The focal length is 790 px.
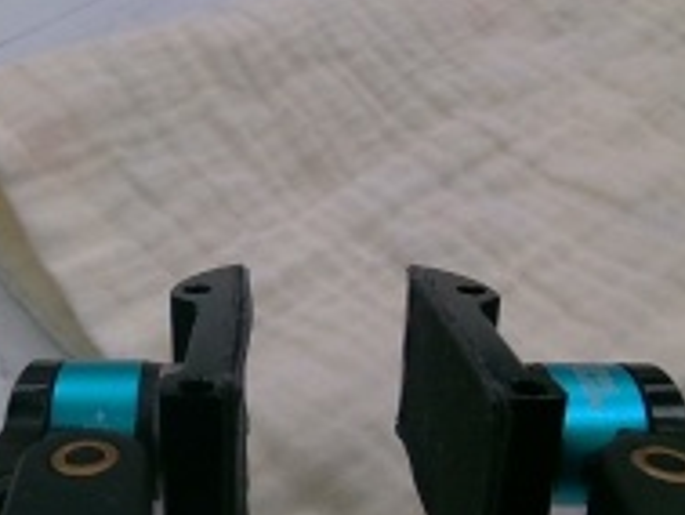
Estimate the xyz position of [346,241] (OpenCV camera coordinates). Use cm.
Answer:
(0.0, -0.4, 18.0)

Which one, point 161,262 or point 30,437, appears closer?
point 30,437

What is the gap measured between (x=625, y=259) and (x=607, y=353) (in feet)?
0.096

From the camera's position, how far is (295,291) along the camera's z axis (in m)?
0.168

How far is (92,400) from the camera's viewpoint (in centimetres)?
7.7

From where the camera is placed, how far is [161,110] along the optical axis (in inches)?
7.13

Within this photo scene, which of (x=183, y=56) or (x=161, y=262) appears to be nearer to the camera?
(x=161, y=262)

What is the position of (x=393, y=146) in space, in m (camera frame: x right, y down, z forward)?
(0.012, -0.028, 0.203)

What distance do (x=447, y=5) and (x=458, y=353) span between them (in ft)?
0.561

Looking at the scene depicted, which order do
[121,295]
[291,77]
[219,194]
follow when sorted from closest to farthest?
1. [121,295]
2. [219,194]
3. [291,77]

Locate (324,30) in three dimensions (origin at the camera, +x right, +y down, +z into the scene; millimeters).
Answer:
(-5, -60, 211)

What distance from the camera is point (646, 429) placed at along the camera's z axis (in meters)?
0.079

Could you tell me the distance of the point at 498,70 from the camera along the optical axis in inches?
9.07

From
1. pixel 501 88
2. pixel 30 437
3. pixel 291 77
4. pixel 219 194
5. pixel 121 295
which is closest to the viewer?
pixel 30 437

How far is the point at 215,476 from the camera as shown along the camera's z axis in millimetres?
72

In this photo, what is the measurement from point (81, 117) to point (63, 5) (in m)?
0.079

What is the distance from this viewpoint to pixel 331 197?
0.618 ft

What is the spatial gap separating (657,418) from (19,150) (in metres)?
0.133

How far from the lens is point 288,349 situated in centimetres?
15.7

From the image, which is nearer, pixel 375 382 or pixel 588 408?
pixel 588 408

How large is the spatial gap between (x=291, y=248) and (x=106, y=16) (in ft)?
0.345

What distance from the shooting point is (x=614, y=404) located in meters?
0.081

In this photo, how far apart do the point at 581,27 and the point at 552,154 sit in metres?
0.060
